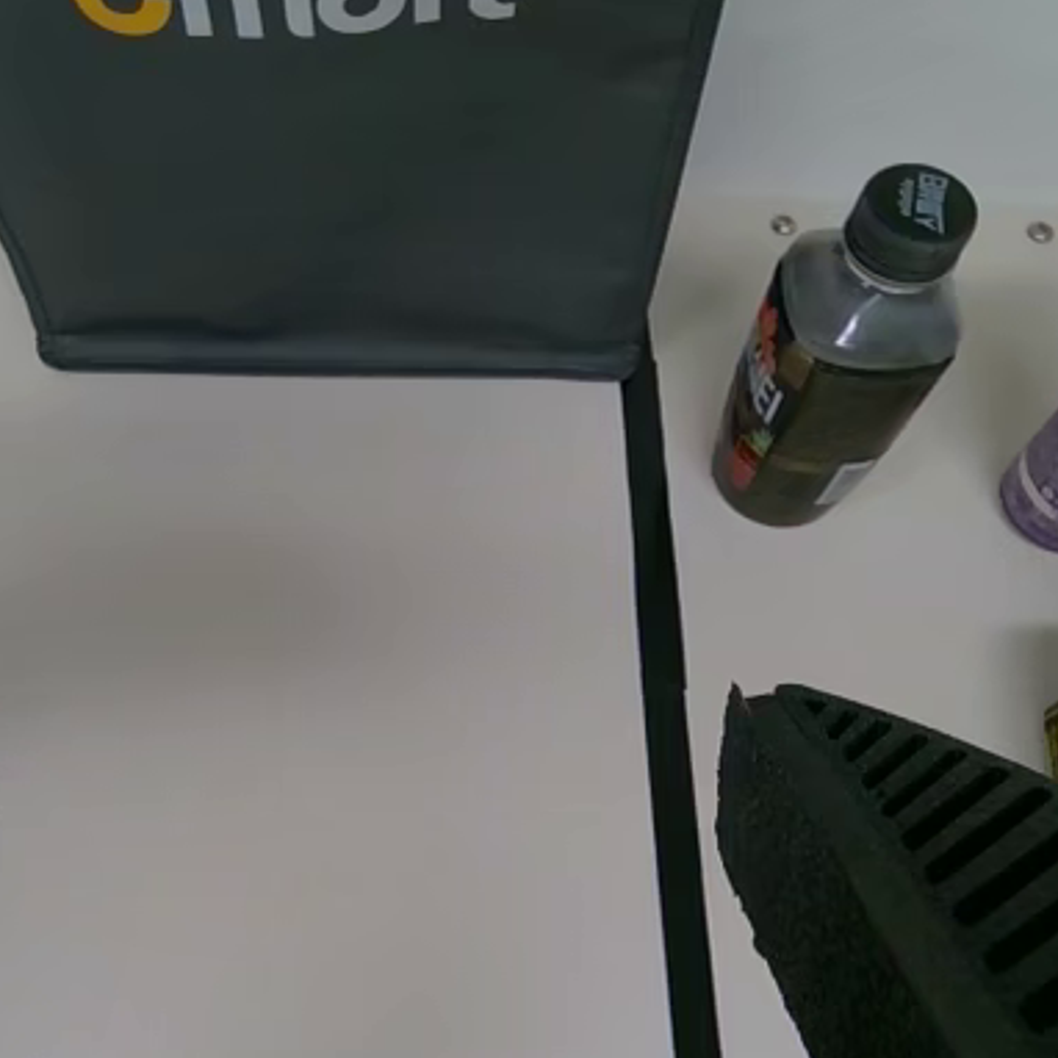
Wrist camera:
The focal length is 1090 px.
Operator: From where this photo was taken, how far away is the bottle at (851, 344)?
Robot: Roughly 398 millimetres
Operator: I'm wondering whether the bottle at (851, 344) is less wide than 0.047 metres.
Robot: No
